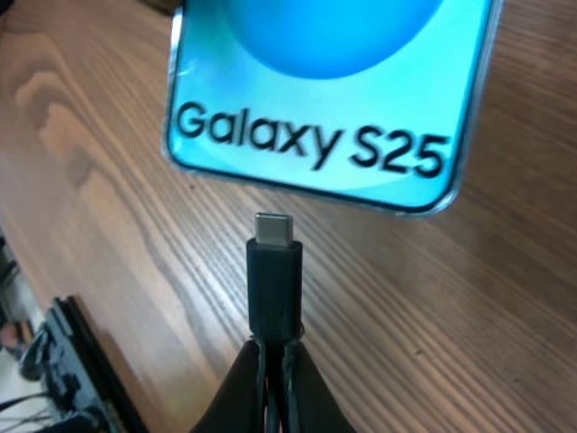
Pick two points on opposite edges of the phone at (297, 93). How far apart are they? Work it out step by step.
Actual size ≈ 6.9 cm
Endpoints: (168, 82), (476, 109)
Size in the image = √((476 − 168)² + (109 − 82)²) = 309 px
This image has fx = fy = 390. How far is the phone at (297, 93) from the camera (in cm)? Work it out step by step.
Distance from the camera = focal length × actual size / size in the image = 390 × 6.9 / 309 = 8.7 cm
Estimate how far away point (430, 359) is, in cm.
20.1
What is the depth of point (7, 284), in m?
2.386
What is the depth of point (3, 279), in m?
2.372
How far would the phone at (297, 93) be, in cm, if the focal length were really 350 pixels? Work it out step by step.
Distance from the camera = focal length × actual size / size in the image = 350 × 6.9 / 309 = 7.8 cm
